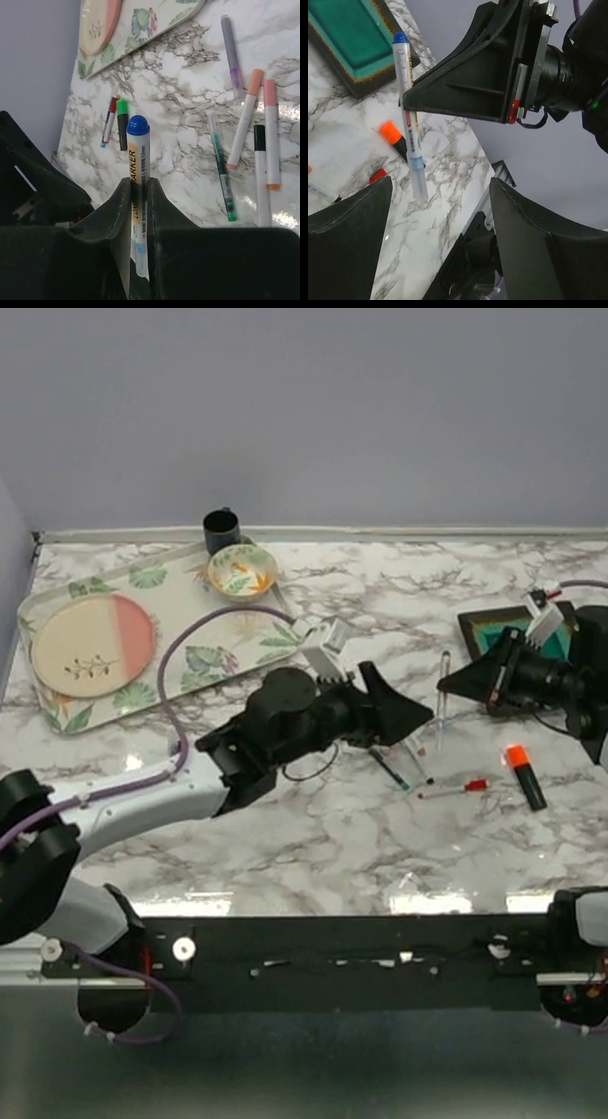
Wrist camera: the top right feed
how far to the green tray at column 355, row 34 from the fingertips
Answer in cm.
Distance is 37.4 centimetres.
